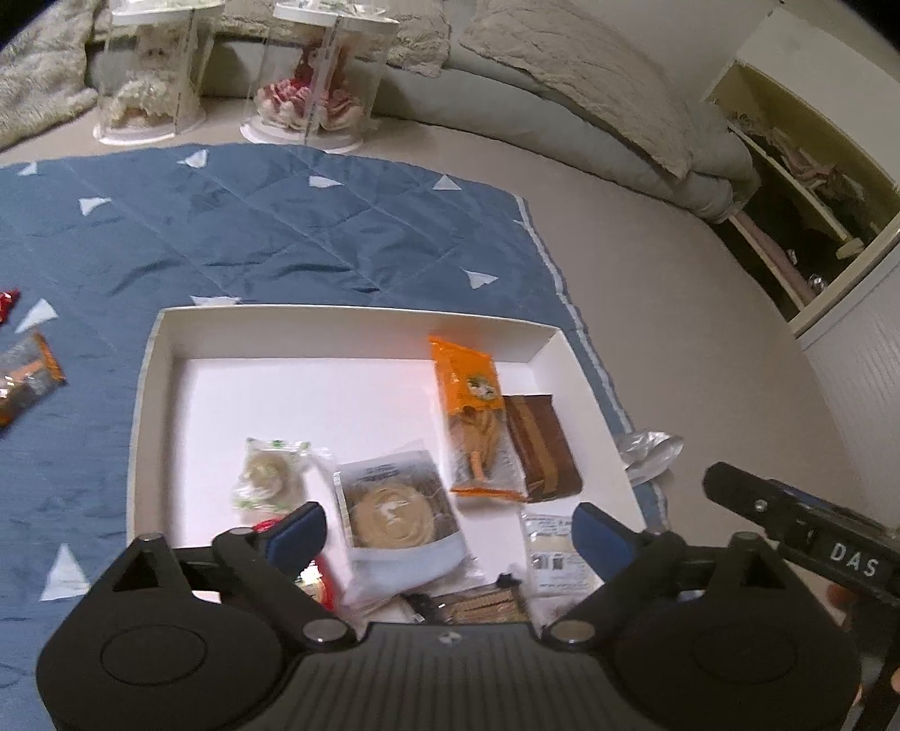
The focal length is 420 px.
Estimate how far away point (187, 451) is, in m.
0.233
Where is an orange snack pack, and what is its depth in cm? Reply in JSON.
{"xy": [473, 416], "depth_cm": 30.3}
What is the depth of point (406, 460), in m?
0.258
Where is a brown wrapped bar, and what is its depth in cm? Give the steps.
Position in the image: (540, 445)
Edge pixels: (528, 394), (557, 498)
Size in pixels = sqrt((557 - 528)^2 + (498 - 394)^2) = 108 px
Real size: about 9.1 cm
Distance from the camera = focal length * real size / size in pixels = 420 * 9.1 / 108 = 35.4 cm
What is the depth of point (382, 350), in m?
0.323
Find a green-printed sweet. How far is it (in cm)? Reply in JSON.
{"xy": [268, 473], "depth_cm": 23.0}
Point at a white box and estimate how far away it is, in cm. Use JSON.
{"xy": [148, 394], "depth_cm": 20.2}
